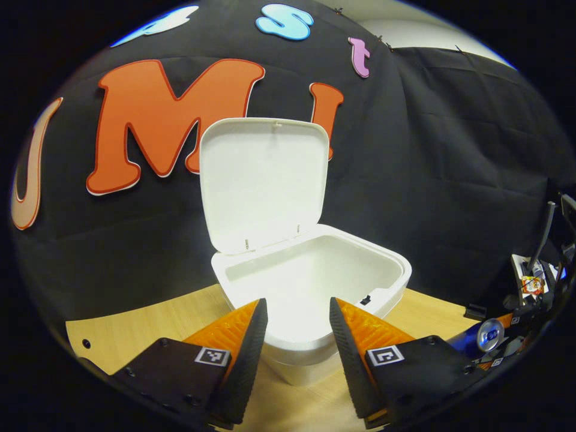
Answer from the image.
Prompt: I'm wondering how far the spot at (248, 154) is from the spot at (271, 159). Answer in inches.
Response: 1.3

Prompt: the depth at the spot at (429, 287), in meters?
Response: 0.612

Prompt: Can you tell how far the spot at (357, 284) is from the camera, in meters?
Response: 0.254

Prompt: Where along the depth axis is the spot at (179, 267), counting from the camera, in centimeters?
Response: 43.8

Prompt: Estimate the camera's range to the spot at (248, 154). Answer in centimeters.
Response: 23.0

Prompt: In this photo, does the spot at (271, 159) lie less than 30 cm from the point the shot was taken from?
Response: yes

